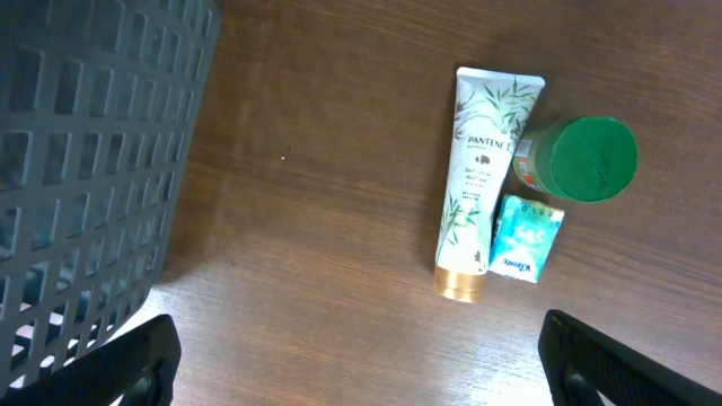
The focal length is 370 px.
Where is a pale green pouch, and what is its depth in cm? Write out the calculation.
Pixel: (530, 220)
Endpoints: (515, 277), (534, 202)
Apparent span = sqrt((534 - 515)^2 + (277 - 202)^2) = 77 px
Actual span: about 7.4 cm
Depth = focal length * actual span / apparent span = 370 * 7.4 / 77 = 35.6 cm
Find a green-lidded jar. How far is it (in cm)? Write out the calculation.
Pixel: (575, 161)
Endpoints: (575, 118), (575, 200)
Apparent span = 200 - 118 = 82 px
Actual span: about 6.1 cm
Depth = focal length * actual span / apparent span = 370 * 6.1 / 82 = 27.5 cm
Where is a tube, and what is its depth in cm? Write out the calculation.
Pixel: (498, 95)
Endpoints: (471, 301), (501, 74)
Apparent span = sqrt((501 - 471)^2 + (301 - 74)^2) = 229 px
Actual span: about 20.9 cm
Depth = focal length * actual span / apparent span = 370 * 20.9 / 229 = 33.8 cm
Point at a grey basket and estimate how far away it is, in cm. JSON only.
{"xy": [106, 58], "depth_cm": 19.6}
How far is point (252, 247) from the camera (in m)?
0.383
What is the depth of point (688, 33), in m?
0.332
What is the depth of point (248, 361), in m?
0.403
